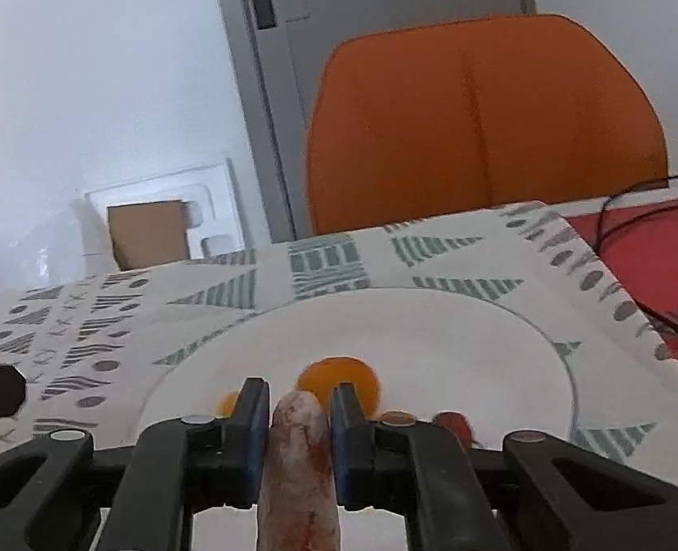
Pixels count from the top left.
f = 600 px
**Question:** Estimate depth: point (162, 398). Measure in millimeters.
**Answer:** 301 mm.

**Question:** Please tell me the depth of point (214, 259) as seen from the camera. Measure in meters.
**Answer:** 0.541 m.

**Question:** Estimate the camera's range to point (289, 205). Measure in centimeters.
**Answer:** 177.9 cm.

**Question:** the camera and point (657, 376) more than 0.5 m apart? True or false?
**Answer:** False.

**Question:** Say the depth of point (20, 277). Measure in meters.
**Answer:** 1.824 m.

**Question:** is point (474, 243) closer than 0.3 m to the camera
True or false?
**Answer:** False.

